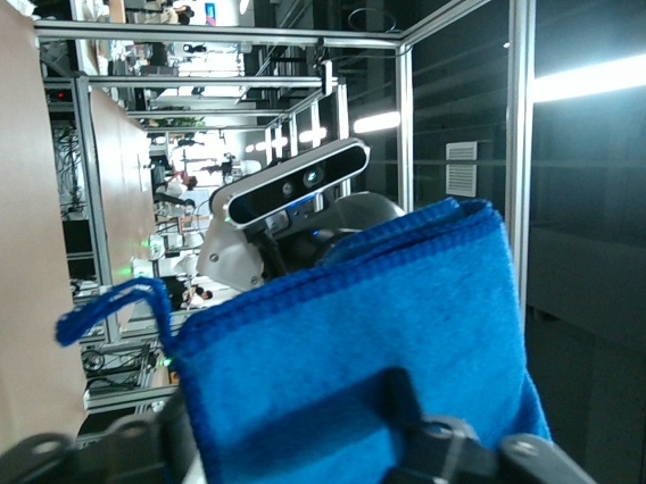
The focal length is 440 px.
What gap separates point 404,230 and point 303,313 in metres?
0.046

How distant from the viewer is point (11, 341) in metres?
0.892

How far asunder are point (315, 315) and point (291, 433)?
0.035 m

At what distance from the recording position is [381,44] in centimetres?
156.9

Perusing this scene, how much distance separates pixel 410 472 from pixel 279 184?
0.237 meters

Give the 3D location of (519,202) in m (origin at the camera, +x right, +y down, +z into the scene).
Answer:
(0.472, -0.095, 1.052)

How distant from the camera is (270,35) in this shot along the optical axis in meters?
1.405

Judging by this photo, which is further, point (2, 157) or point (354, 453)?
point (2, 157)

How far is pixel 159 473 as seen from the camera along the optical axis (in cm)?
9.4

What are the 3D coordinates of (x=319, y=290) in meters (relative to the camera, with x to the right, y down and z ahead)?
(-0.001, 0.014, 0.129)

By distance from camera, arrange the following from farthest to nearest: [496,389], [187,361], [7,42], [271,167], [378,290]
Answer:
[7,42]
[271,167]
[496,389]
[378,290]
[187,361]

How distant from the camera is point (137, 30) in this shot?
125.2cm

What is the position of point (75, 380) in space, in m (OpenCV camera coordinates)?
(-0.725, 0.405, 1.291)

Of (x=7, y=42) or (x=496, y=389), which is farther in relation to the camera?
(x=7, y=42)

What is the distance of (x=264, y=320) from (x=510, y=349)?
0.315 feet

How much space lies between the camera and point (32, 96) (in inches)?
43.98

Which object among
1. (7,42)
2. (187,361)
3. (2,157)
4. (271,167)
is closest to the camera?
(187,361)

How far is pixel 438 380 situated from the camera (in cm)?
14.6

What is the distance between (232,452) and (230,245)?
0.747 feet

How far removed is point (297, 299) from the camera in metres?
0.126

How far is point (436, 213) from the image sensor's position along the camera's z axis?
156 mm

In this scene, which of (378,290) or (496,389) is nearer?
(378,290)

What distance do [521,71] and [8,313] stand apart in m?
1.223
